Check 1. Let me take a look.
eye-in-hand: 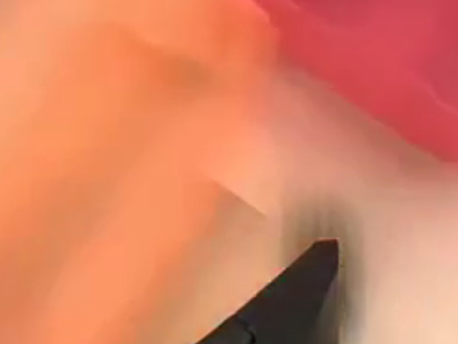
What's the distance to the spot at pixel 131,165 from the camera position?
28.9 centimetres
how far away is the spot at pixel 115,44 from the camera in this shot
30.8 centimetres
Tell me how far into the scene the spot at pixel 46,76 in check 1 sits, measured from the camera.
30.6 centimetres
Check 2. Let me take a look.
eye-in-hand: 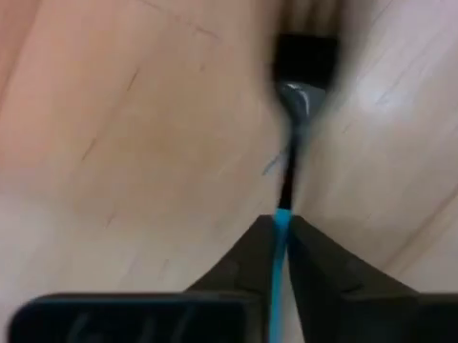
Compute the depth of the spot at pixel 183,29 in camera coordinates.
9.3 centimetres
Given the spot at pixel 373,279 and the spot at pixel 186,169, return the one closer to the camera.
the spot at pixel 373,279
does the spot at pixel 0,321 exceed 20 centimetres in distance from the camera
no
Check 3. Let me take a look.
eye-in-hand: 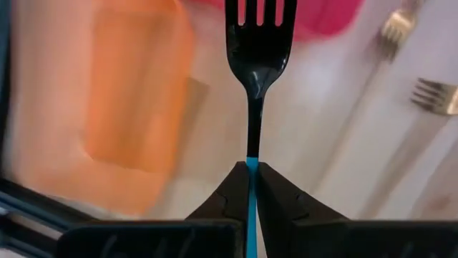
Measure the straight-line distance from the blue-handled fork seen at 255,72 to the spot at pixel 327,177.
19.2 centimetres
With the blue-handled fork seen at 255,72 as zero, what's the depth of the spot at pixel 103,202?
18.4 centimetres
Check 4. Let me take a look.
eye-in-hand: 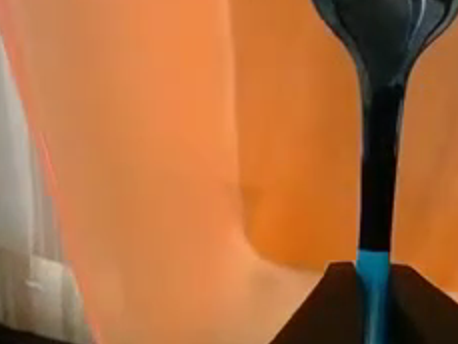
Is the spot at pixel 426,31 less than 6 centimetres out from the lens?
no
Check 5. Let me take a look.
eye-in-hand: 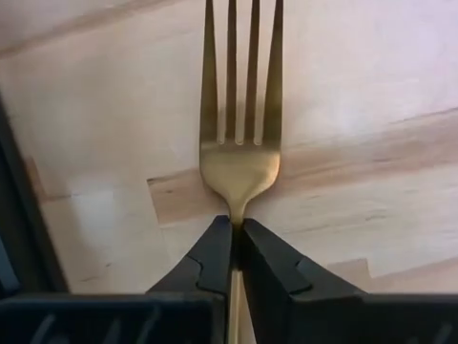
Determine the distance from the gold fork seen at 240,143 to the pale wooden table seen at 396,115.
5.0 centimetres
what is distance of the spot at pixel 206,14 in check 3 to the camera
22.5 centimetres
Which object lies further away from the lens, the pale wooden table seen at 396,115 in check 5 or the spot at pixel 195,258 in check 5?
the pale wooden table seen at 396,115 in check 5
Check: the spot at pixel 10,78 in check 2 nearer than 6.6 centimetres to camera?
no
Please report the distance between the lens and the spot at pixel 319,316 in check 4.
8.2 centimetres
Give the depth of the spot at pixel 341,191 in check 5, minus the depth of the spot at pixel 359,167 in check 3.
-13.1 centimetres
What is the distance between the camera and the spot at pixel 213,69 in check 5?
10.0 centimetres
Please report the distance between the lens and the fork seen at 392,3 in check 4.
8.8 centimetres
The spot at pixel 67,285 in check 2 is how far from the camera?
12.9 centimetres
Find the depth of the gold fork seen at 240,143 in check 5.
10.2 centimetres
